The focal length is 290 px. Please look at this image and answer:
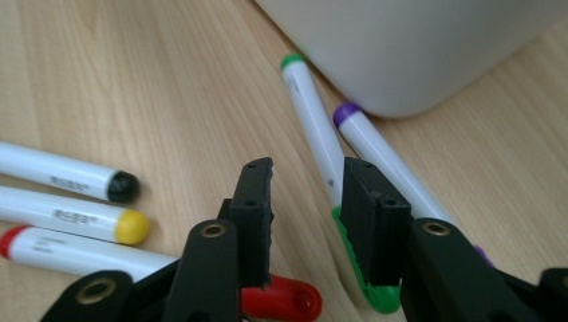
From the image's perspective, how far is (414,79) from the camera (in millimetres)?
122

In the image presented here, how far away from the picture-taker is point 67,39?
0.577ft

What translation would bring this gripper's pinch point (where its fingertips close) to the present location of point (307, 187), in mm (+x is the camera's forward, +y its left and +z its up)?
(34, -3, -4)

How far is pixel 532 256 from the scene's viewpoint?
13.8 centimetres

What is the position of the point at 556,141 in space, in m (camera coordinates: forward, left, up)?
(0.161, -0.153, 0.011)

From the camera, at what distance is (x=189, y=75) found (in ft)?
0.56

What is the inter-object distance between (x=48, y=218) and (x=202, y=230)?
0.327 ft

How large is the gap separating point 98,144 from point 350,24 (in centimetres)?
13.7

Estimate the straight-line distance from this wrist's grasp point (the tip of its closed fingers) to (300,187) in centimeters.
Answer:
3.5

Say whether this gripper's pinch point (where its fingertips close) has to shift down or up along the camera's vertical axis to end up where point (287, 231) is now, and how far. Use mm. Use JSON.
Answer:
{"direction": "down", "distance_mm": 25}

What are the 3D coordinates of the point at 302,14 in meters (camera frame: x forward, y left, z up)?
(0.145, -0.010, 0.074)

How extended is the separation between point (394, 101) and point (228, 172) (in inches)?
3.48

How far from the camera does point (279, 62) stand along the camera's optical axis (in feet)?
0.57

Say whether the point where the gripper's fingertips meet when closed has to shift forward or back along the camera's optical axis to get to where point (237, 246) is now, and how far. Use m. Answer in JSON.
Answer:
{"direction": "back", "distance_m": 0.048}

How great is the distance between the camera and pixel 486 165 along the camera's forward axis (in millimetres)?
154

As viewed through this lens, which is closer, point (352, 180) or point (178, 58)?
point (352, 180)

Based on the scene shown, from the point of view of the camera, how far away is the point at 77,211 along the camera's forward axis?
0.414ft

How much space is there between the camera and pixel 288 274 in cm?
13.2

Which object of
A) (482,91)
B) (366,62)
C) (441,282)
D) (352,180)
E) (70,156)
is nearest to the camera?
(441,282)

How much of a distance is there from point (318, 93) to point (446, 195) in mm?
84

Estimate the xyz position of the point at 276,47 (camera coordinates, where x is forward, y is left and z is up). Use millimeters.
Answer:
(179, 4, 70)

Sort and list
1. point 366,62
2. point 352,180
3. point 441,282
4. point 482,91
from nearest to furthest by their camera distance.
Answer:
point 441,282 < point 352,180 < point 366,62 < point 482,91

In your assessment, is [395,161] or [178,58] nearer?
[395,161]

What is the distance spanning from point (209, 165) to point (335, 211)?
67 mm

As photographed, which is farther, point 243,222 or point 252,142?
point 252,142

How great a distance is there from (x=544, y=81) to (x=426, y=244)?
183mm

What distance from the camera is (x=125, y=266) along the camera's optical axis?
0.12 m
